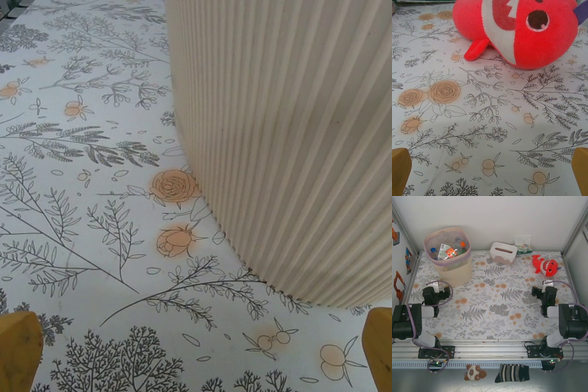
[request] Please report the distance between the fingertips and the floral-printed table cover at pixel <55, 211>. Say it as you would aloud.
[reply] thirteen centimetres
